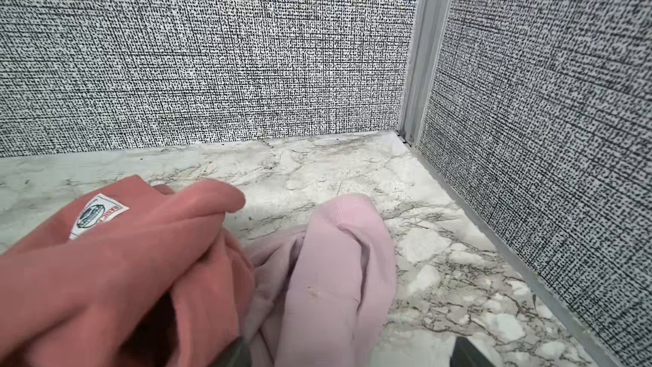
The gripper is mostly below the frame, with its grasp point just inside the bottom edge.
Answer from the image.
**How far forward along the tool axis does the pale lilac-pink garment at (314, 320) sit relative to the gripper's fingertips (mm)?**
It's 47 mm.

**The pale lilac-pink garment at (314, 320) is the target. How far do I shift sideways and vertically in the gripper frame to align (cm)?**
You'd move 2.2 cm left and 3.9 cm down.

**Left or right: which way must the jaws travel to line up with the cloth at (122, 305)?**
Left, that's it.

